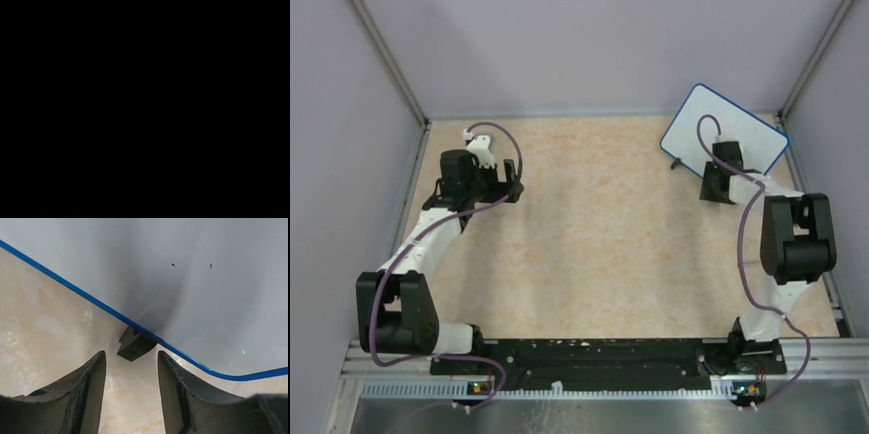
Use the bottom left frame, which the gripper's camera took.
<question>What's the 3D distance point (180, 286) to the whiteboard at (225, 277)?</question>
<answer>Roughly 0.034 m.</answer>
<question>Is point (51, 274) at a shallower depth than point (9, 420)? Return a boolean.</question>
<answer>False</answer>
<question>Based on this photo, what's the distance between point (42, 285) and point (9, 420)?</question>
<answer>They're about 0.129 m apart.</answer>
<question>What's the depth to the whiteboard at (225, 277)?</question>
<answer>I'd estimate 0.148 m.</answer>
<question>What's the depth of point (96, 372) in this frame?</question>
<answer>Around 0.099 m.</answer>
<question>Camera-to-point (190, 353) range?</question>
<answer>About 0.167 m.</answer>
